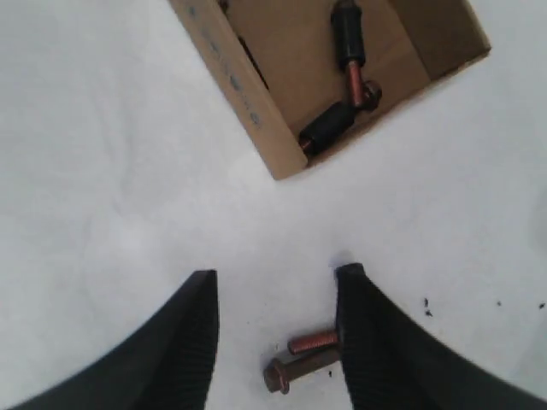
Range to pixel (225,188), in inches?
12.2 inches from the camera.

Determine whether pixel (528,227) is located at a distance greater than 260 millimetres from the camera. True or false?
True.

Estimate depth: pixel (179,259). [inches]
Pixel (179,259) sits about 11.4 inches away.

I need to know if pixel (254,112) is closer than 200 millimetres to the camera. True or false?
False.

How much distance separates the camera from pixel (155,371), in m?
About 0.069 metres from the camera.

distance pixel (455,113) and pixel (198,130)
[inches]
It's about 9.8 inches.

